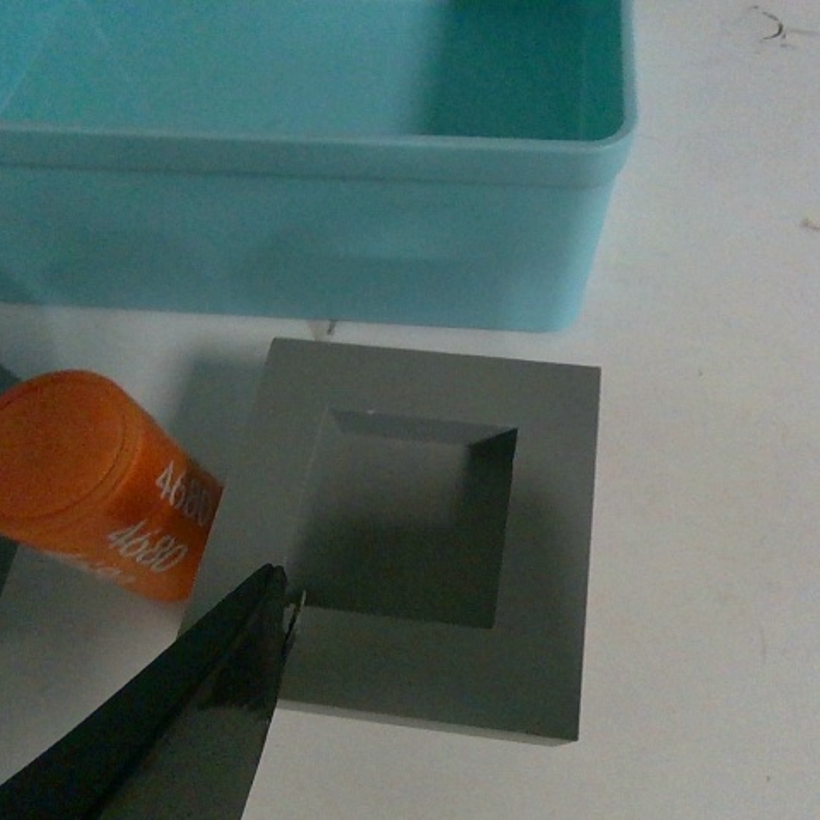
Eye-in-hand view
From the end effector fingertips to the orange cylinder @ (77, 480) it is 12.7 centimeters.
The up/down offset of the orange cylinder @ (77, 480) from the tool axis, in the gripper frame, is 2.8 centimeters down.
